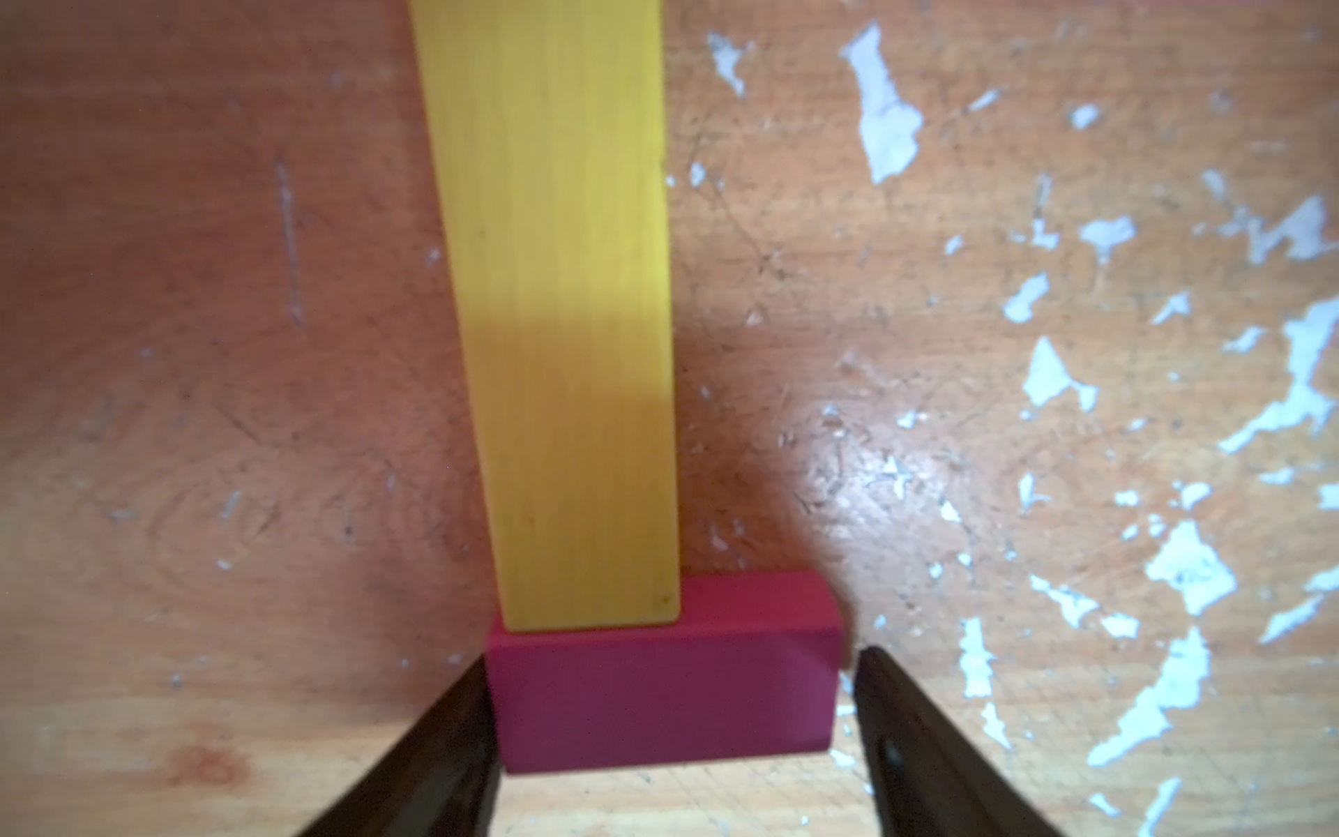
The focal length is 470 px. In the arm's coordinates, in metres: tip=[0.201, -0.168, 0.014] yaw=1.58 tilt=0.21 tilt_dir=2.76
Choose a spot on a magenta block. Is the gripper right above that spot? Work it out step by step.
Magenta block: at (662, 674)
Spot straight below the gripper: (677, 670)
Gap right in the picture ≈ -0.004 m
Gap up in the picture ≈ 0.011 m
Picture right, in the arm's axes = (cos(yaw), sin(yaw)) = (cos(1.58), sin(1.58)) = (-0.009, 1.000)
Picture up, in the arm's axes = (-sin(yaw), cos(yaw)) = (-1.000, -0.009)
Move = gap right * picture right + gap up * picture up = -0.004 * (-0.009, 1.000) + 0.011 * (-1.000, -0.009) = (-0.011, -0.004) m
New position = tip + move = (0.201, -0.168) + (-0.011, -0.004) = (0.190, -0.172) m
Length of the move = sqrt((-0.011)^2 + (-0.004)^2) = 0.012 m
Lined up (within 0.02 m)? 0.012 < 0.02, so yes
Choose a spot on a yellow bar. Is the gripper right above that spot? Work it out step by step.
Yellow bar: at (565, 310)
Spot straight below the gripper: (677, 670)
Gap right in the picture ≈ -0.016 m
Gap up in the picture ≈ 0.068 m
Picture right, in the arm's axes = (cos(yaw), sin(yaw)) = (cos(1.58), sin(1.58)) = (-0.009, 1.000)
Picture up, in the arm's axes = (-sin(yaw), cos(yaw)) = (-1.000, -0.009)
Move = gap right * picture right + gap up * picture up = -0.016 * (-0.009, 1.000) + 0.068 * (-1.000, -0.009) = (-0.068, -0.017) m
New position = tip + move = (0.201, -0.168) + (-0.068, -0.017) = (0.133, -0.185) m
Length of the move = sqrt((-0.068)^2 + (-0.017)^2) = 0.070 m
Lined up (within 0.02 m)? 0.070 >= 0.02, so no
